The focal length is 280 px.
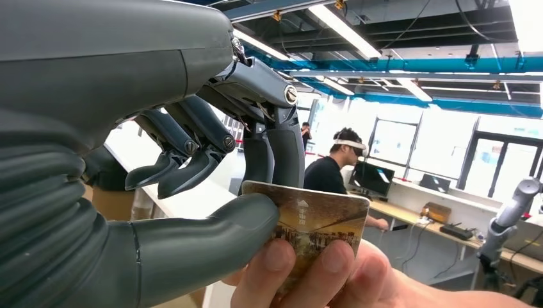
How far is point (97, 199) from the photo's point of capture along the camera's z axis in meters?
0.874

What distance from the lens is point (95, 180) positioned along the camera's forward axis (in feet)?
2.927
